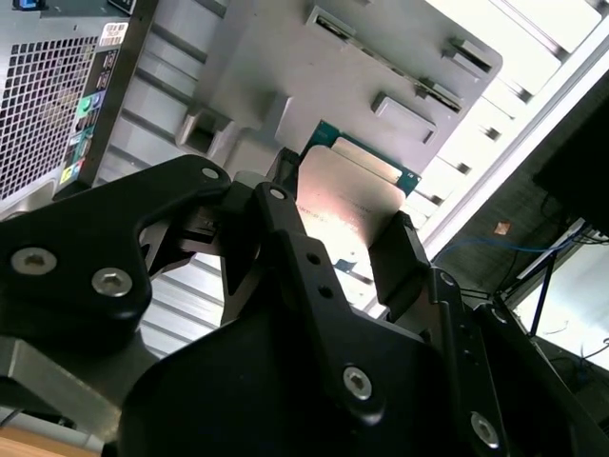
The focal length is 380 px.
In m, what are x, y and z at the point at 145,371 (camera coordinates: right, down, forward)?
(-0.027, 0.025, 0.064)

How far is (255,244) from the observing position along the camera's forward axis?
106 mm

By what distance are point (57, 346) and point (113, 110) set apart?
1.032 feet

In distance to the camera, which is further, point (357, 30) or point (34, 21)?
point (357, 30)

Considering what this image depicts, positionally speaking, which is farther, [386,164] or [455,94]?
[455,94]

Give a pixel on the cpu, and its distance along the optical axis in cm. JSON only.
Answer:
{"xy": [344, 200], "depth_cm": 14.8}

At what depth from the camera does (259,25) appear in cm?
30.0

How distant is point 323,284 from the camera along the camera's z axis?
0.268 feet

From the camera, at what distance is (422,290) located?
117 millimetres

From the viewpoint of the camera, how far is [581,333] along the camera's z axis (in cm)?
142.6

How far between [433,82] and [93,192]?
305 mm

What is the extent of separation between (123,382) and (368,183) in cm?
11.1

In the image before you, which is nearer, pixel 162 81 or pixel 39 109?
pixel 39 109

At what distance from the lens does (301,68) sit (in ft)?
1.03

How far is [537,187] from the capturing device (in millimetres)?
1272

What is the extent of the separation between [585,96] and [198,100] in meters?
1.26

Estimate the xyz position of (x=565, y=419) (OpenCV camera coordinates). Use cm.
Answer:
(5.9, 4.4, 8.4)

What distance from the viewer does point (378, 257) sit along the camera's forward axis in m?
0.15
